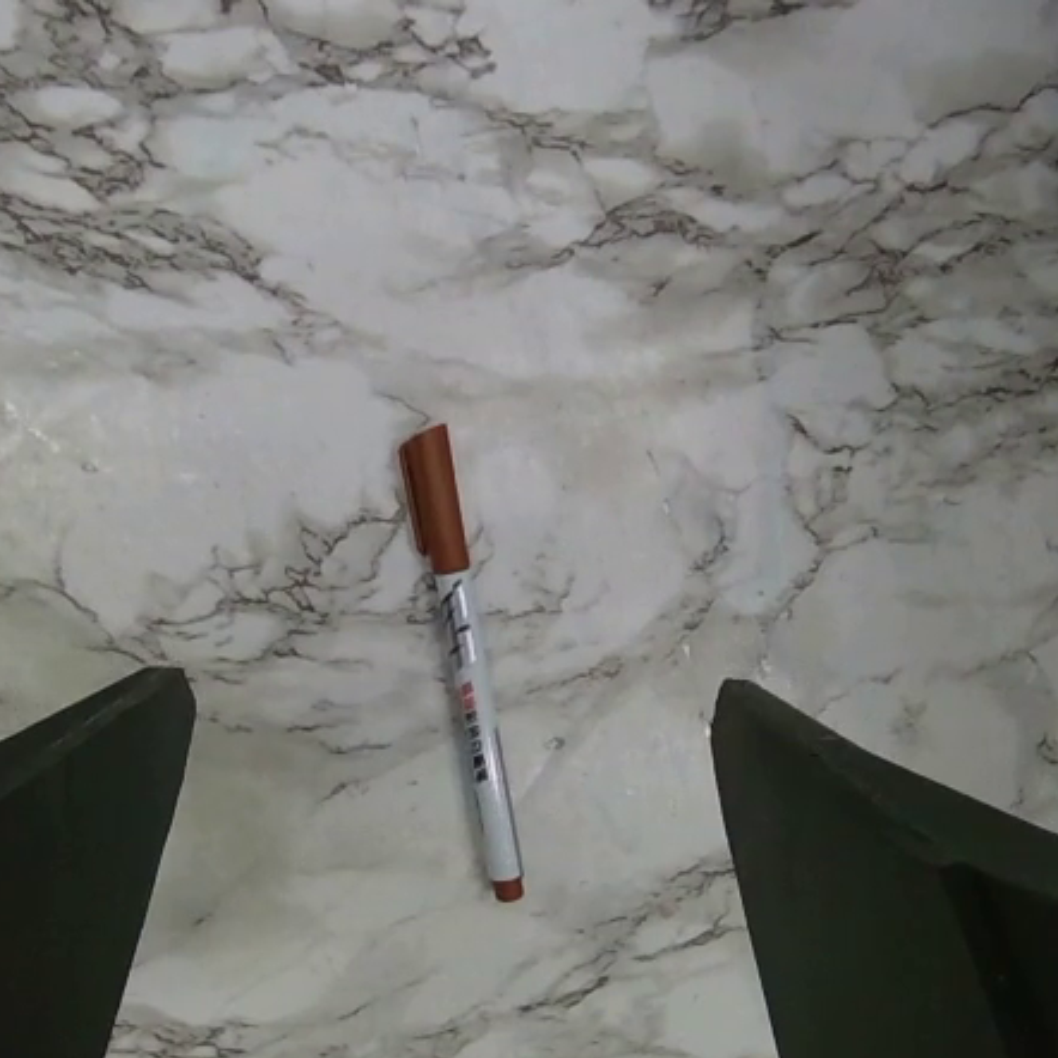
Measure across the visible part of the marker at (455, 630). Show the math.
Actual span ≈ 14.0 cm
Edges: (421, 432), (502, 902)
Apparent span = √((502 - 421)² + (902 - 432)²) = 477 px
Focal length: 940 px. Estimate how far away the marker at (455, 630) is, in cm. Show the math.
Distance = focal length · actual span / apparent span = 940 · 14.0 / 477 = 27.6 cm
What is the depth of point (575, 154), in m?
0.277
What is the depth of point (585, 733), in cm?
29.0
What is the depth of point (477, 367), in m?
0.274
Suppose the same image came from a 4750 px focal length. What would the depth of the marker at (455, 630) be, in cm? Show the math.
Distance = focal length · actual span / apparent span = 4750 · 14.0 / 477 = 139.4 cm
